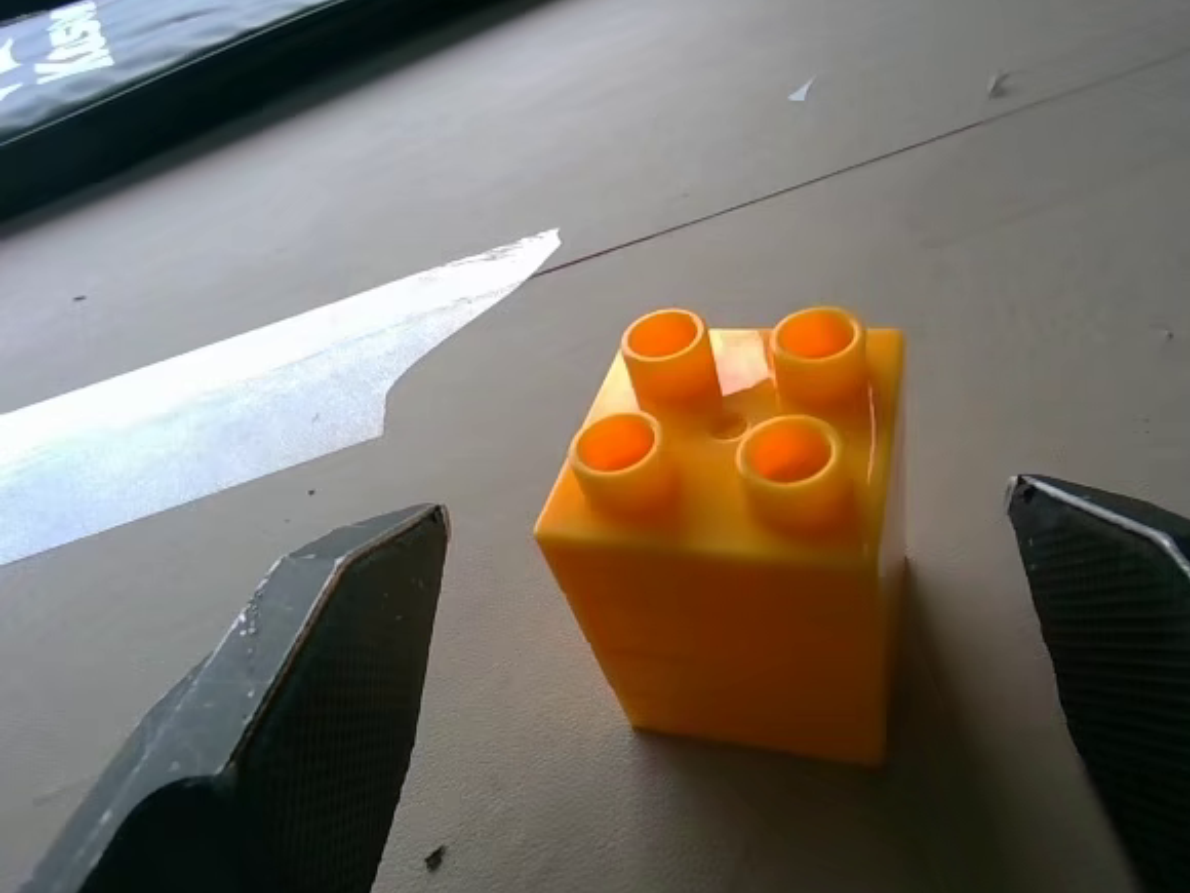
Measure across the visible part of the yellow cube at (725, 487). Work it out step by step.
Actual span: about 5.3 cm
Endpoints: (701, 737), (741, 329)
Span in pixels = sqrt((741 - 701)^2 + (737 - 329)^2) = 410 px
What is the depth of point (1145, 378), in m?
0.131
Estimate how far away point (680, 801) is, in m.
0.102
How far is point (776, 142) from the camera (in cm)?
22.1
